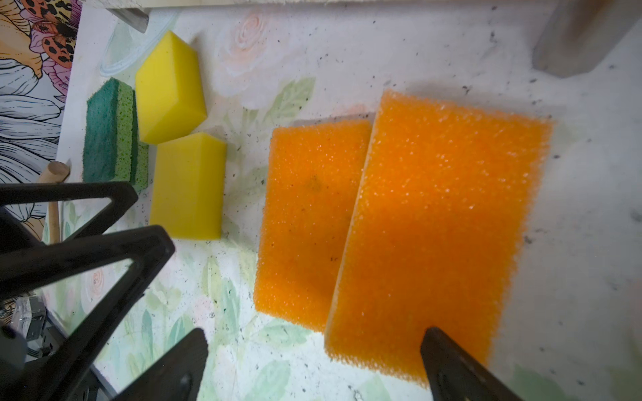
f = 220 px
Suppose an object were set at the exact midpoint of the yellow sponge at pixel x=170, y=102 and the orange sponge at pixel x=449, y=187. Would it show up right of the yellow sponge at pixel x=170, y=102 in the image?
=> yes
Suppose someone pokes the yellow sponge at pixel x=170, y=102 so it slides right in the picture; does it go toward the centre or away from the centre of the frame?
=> toward the centre
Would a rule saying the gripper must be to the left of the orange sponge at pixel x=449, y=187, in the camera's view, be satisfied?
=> yes
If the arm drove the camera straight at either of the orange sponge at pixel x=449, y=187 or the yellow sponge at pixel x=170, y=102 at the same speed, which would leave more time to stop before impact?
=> the yellow sponge
